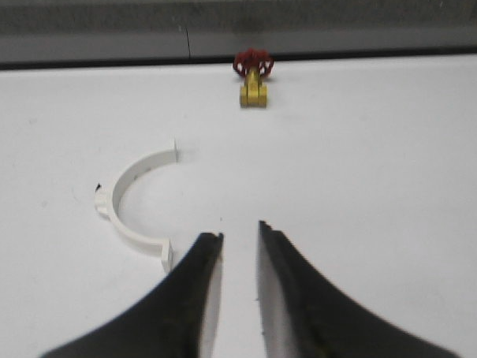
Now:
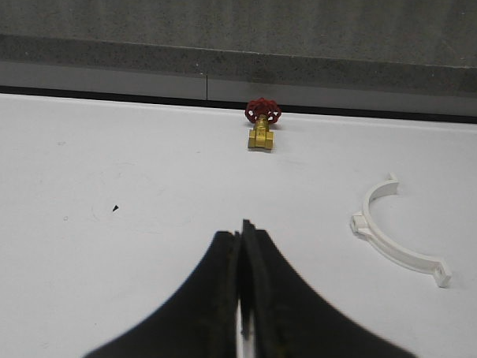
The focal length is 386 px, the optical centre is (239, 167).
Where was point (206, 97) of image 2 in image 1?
[189, 53]
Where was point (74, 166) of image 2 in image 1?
[48, 146]
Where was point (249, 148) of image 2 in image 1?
[241, 107]
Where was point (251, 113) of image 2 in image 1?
[240, 67]
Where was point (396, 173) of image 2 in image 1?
[407, 118]
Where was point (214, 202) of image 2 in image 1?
[207, 171]
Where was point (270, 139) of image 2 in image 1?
[264, 95]
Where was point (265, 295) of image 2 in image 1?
on the gripper
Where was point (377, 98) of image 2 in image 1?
[379, 36]
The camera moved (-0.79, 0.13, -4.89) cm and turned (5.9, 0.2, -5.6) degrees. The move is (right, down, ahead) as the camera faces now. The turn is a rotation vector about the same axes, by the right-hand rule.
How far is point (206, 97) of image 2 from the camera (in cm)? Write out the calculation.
Match in image 1: (189, 53)
Lens distortion: small
Without the rotation = (189, 53) rotated by (-5.9, -0.2, 5.6) degrees = (198, 91)
Shift in x = 198 − 206 = -8 px, too small to triangulate
Estimated depth ≈ 61.1 cm
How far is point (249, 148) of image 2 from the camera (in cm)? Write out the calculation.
Match in image 1: (241, 107)
Lens distortion: small
Without the rotation = (241, 107) rotated by (-5.9, -0.2, 5.6) degrees = (243, 148)
Shift in x = 243 − 249 = -6 px, too small to triangulate
Estimated depth ≈ 54.0 cm
